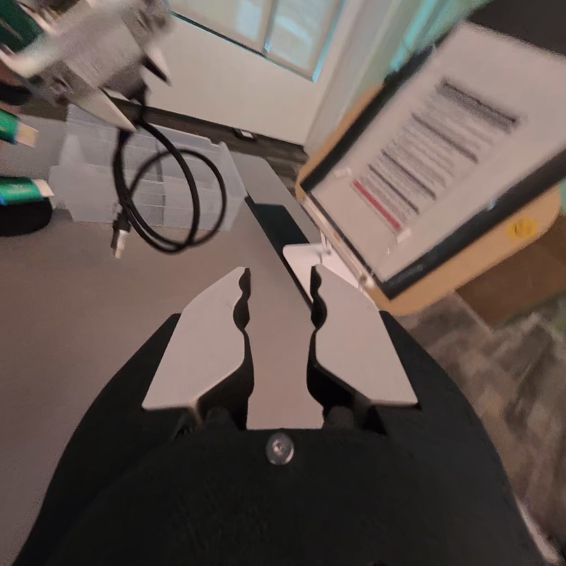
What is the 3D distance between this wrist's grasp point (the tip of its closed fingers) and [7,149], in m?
0.62

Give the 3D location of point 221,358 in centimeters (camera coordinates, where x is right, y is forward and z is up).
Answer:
(-1.9, 7.5, -2.4)

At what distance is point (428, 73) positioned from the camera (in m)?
0.34

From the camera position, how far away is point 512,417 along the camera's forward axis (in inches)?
61.93

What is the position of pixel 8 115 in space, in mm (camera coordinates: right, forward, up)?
(-195, 169, 119)

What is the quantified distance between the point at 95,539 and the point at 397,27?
12.826 feet

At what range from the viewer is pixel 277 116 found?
298.0cm

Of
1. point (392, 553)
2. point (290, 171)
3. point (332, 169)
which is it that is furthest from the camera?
point (290, 171)

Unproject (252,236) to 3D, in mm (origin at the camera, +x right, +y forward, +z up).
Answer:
(-71, 547, 107)

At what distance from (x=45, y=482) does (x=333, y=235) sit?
0.44 metres

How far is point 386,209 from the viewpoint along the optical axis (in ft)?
1.20

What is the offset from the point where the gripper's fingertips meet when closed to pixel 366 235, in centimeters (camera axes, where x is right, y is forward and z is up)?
(13.5, 23.5, 6.9)

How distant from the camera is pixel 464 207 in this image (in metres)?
0.30

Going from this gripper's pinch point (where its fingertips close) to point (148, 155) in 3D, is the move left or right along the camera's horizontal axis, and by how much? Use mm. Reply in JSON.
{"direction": "left", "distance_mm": 293}

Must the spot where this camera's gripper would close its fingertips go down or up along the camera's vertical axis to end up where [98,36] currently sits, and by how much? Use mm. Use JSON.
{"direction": "up", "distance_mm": 133}

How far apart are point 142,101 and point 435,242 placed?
0.36 meters

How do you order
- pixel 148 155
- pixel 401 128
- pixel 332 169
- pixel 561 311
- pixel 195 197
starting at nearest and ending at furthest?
pixel 195 197, pixel 401 128, pixel 332 169, pixel 148 155, pixel 561 311

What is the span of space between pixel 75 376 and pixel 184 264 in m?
0.22

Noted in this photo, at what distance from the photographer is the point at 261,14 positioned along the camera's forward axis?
224.5 cm

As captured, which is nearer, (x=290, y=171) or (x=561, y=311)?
(x=290, y=171)

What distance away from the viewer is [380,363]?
0.239 ft

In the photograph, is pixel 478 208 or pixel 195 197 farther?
pixel 478 208

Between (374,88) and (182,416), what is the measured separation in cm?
52.2

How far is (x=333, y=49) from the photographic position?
269.2 centimetres

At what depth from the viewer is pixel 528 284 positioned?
193.5 centimetres

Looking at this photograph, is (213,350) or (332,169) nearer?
(213,350)

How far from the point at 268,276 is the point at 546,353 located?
331.1cm
